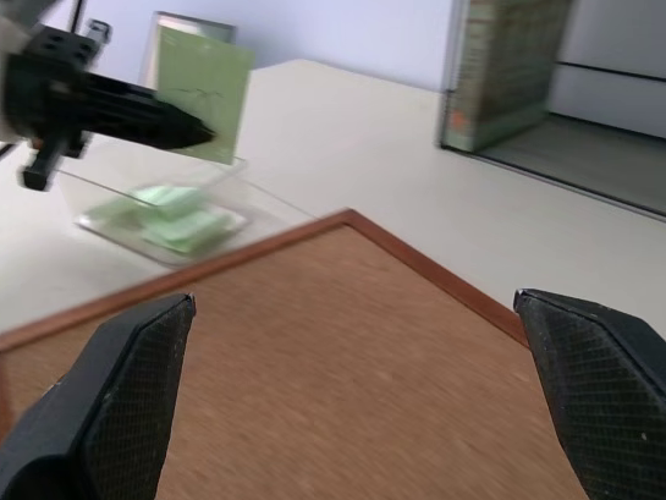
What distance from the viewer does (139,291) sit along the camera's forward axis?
12.29 inches

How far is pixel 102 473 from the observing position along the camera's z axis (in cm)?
5.8

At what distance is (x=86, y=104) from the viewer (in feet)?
0.860

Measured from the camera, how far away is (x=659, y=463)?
0.063m

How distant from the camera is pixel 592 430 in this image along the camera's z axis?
7.7 centimetres

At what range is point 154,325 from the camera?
0.254 feet

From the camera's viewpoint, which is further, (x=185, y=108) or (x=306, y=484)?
(x=185, y=108)

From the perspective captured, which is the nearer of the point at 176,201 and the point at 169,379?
the point at 169,379

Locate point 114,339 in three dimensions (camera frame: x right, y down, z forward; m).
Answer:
(-0.034, 0.014, 0.072)

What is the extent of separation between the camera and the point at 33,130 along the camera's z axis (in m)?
0.261

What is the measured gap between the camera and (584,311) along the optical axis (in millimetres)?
84

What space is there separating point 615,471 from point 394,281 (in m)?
0.258

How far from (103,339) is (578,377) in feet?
0.255

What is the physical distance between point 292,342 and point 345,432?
0.067 m

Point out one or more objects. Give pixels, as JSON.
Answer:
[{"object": "clear box", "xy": [164, 224]}]

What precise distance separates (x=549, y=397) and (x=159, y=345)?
0.073m

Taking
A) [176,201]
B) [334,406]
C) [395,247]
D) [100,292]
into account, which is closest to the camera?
[334,406]

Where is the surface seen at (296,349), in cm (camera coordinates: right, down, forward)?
(-2.1, 5.7, 27.4)
